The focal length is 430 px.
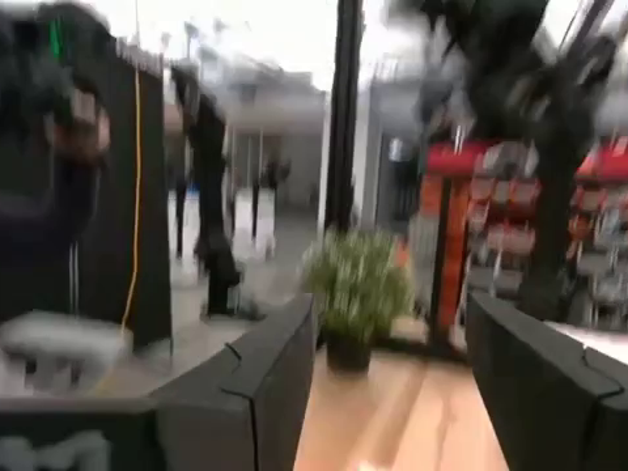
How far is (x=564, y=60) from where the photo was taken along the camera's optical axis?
14.86 inches

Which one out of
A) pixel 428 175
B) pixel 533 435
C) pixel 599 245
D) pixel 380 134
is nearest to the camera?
pixel 533 435

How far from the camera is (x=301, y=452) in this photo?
46.3cm

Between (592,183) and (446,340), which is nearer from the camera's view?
(446,340)

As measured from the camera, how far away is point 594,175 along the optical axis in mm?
1954

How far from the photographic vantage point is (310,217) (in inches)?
187.37

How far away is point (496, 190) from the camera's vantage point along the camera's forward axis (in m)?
2.23

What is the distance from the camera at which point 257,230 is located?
4.97 meters

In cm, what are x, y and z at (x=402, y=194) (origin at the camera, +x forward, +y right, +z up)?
(486.8, 104.6, 48.4)

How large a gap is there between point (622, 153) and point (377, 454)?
211.9cm

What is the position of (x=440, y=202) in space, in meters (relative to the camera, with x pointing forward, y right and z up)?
(2.579, 0.796, 0.210)

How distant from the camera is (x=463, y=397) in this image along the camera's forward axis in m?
0.59

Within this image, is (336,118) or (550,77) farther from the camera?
(336,118)

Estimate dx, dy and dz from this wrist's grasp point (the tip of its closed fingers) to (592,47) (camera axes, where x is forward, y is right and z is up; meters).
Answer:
(0.267, 0.245, 0.197)

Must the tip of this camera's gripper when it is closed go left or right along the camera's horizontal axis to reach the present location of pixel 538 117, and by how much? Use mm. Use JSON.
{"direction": "right", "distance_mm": 198}

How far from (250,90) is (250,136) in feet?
1.65

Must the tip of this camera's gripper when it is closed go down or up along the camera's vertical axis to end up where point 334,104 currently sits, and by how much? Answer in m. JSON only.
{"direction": "up", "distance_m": 0.232}

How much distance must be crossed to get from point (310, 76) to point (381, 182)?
56.87 inches

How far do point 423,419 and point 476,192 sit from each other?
6.550 ft

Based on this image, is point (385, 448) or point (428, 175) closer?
point (385, 448)

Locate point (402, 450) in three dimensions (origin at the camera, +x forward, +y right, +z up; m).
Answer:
(0.466, 0.101, -0.244)

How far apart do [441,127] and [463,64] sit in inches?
2.41

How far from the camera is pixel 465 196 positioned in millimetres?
2403

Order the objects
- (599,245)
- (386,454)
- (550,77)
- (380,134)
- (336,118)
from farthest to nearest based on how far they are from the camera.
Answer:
1. (380,134)
2. (599,245)
3. (336,118)
4. (386,454)
5. (550,77)

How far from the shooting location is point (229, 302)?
857 millimetres

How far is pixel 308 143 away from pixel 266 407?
4.82 metres

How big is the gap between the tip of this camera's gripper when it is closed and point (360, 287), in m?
0.47
